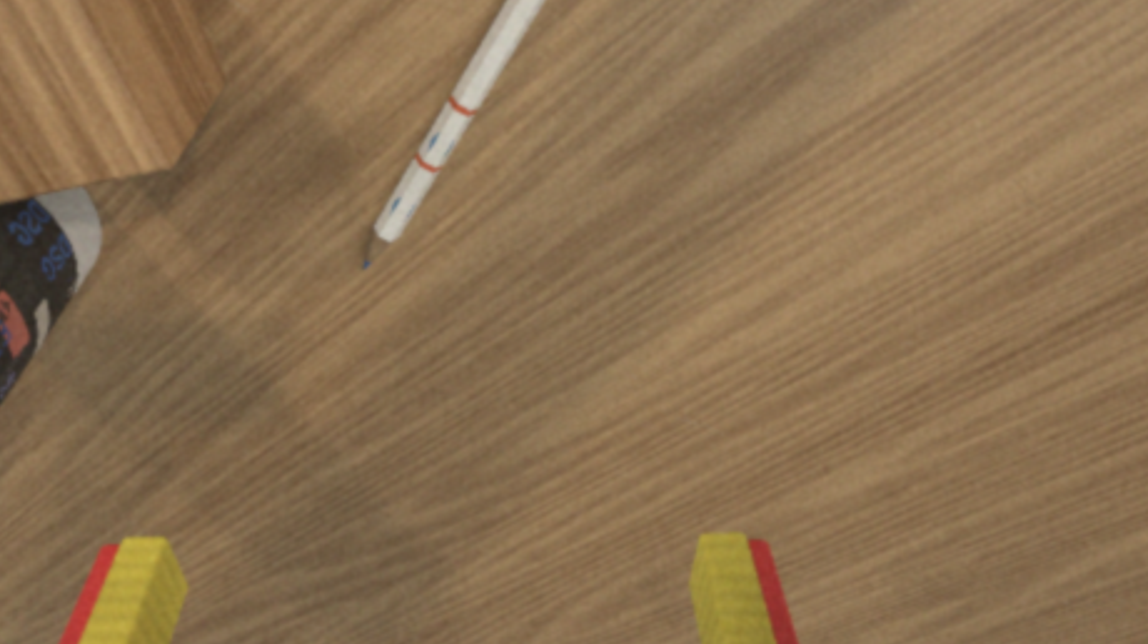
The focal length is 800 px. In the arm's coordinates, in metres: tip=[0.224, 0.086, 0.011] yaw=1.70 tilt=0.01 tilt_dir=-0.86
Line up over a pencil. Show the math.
Pencil: pixel (475, 81)
Going straight down, the gripper lands at: (467, 157)
Offset right in the image ≈ 0.003 m
Offset up in the image ≈ 0.024 m
Image right, in the arm's axes = (cos(yaw), sin(yaw)) = (cos(1.70), sin(1.70)) = (-0.129, 0.992)
Image up, in the arm's axes = (-sin(yaw), cos(yaw)) = (-0.992, -0.129)
Move = offset right × image right + offset up × image up = 0.003 × (-0.129, 0.992) + 0.024 × (-0.992, -0.129) = (-0.024, 0.000) m
New position = tip + move = (0.224, 0.086) + (-0.024, 0.000) = (0.200, 0.086) m
Distance to move = √((-0.024)² + 0.000²) = 0.024 m
Lined up before moving (within 0.02 m)? 0.024 ≥ 0.02, so no
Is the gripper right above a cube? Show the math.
Cube: pixel (46, 53)
Going straight down, the gripper lands at: (467, 157)
Offset right in the image ≈ -0.071 m
Offset up in the image ≈ 0.046 m
Image right, in the arm's axes = (cos(yaw), sin(yaw)) = (cos(1.70), sin(1.70)) = (-0.129, 0.992)
Image up, in the arm's axes = (-sin(yaw), cos(yaw)) = (-0.992, -0.129)
Move = offset right × image right + offset up × image up = -0.071 × (-0.129, 0.992) + 0.046 × (-0.992, -0.129) = (-0.036, -0.076) m
New position = tip + move = (0.224, 0.086) + (-0.036, -0.076) = (0.188, 0.010) m
Distance to move = √((-0.036)² + (-0.076)²) = 0.084 m
Lined up (within 0.02 m)? 0.084 ≥ 0.02, so no
